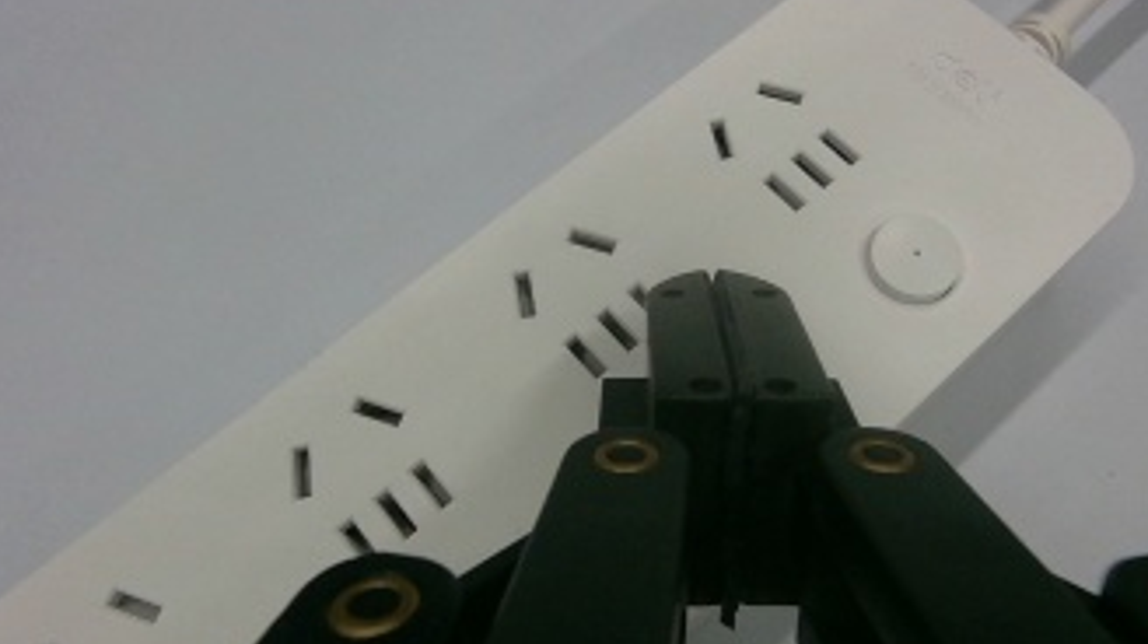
Could you tell me the width of the round button? (Use "not visible" if it's out of view.) Around 1.4 cm, I'd say.
